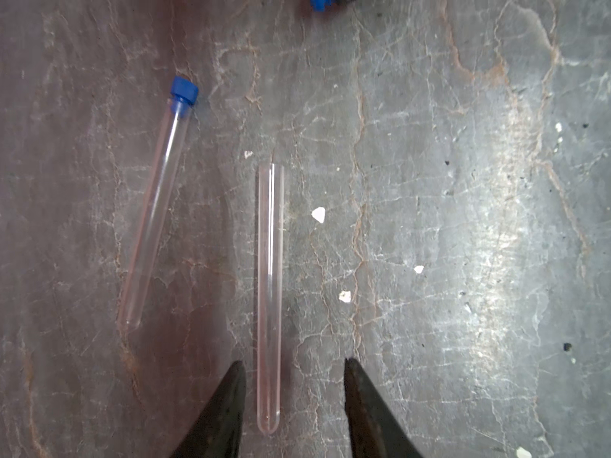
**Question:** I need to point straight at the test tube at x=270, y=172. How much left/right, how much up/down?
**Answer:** 1.6 cm to the left and 4.4 cm up in the gripper's own frame.

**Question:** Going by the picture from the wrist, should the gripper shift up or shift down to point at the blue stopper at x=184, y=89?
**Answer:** The gripper should go up.

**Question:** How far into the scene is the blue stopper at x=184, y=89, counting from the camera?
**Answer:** Around 16.7 cm.

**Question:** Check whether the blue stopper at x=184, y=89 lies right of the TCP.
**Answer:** No

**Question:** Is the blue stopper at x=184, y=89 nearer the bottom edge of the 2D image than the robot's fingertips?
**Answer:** No.

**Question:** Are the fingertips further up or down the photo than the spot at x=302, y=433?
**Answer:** In the photo, the fingertips appear further up.

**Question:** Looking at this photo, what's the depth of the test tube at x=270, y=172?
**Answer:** Its depth is about 16.0 cm.

